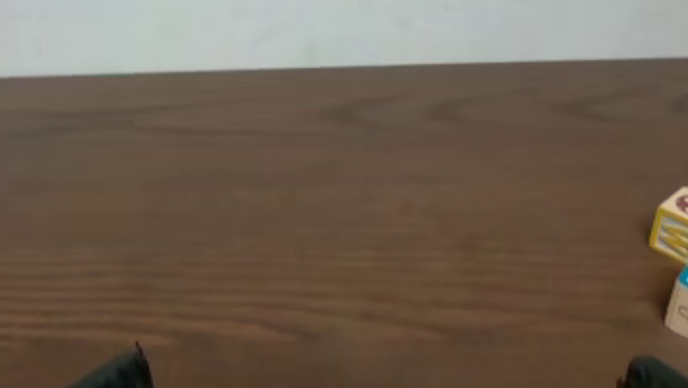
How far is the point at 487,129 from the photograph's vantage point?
0.490m

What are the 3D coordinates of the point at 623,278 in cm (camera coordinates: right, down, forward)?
(15.6, 4.7, 34.3)

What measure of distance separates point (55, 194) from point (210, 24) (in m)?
0.223

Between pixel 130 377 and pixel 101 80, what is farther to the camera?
pixel 101 80

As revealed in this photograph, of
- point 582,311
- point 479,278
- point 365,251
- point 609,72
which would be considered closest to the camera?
point 582,311

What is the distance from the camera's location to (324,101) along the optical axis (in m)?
0.547

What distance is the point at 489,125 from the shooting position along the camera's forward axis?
496mm

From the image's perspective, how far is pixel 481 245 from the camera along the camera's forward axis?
37.6 centimetres

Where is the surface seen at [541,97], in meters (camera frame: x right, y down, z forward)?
(0.171, -0.083, 0.529)

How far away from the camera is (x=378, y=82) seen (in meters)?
0.574

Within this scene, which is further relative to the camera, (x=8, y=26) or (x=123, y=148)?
(x=8, y=26)

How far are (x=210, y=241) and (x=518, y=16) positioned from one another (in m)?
0.354

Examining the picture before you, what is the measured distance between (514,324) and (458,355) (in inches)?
1.44

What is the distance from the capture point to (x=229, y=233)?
15.88 inches

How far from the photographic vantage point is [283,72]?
60.4cm

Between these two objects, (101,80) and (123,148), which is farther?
(101,80)

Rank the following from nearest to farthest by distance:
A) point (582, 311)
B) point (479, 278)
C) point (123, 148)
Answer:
point (582, 311), point (479, 278), point (123, 148)

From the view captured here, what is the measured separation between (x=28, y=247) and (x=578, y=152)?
377 mm

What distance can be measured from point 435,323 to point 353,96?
0.908 feet

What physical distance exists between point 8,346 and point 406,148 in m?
0.282

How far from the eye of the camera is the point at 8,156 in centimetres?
50.3

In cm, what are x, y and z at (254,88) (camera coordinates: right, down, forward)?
(-8.0, -9.7, 57.8)

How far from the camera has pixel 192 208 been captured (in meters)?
0.429
